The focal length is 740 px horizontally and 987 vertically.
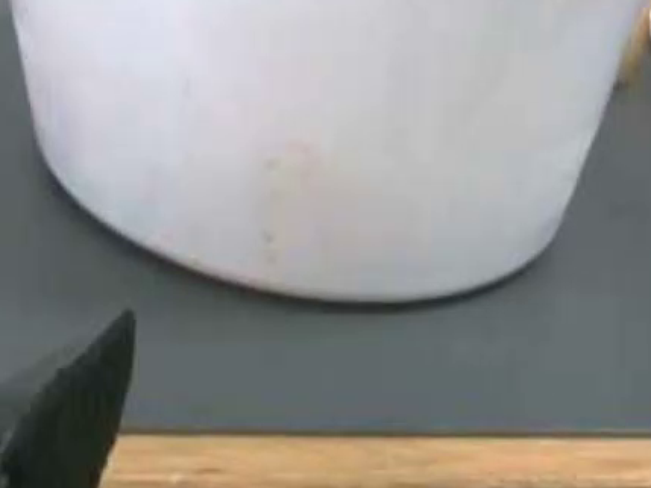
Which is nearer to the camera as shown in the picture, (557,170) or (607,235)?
(557,170)

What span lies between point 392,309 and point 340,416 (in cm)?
4.2

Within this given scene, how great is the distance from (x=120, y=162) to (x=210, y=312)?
40 millimetres

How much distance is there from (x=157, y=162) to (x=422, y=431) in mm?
89

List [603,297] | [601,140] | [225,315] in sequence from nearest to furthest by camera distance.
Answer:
1. [225,315]
2. [603,297]
3. [601,140]

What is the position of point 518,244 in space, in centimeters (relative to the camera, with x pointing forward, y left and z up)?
(23.0, -6.0, 0.0)

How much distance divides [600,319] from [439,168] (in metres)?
0.079

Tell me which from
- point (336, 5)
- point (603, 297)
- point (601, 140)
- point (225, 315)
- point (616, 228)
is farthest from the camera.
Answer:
point (601, 140)

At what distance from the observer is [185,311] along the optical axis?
8.28 inches

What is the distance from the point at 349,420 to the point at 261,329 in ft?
0.116

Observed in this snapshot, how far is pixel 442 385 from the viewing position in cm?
20.0

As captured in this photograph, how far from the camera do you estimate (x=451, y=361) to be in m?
0.208

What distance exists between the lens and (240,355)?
199 millimetres

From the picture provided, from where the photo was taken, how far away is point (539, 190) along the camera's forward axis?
0.224 metres

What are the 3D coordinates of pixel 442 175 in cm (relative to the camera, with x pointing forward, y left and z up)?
(19.9, -3.1, 1.3)

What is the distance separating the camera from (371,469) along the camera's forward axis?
0.588 ft

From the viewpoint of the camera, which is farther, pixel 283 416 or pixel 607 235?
pixel 607 235

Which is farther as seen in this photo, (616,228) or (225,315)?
(616,228)

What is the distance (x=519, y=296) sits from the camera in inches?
9.40

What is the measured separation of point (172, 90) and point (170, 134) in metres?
0.010

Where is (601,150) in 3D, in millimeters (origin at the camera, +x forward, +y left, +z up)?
(344, -129, 32)

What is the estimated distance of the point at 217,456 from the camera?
175mm

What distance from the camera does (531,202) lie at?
0.735 ft
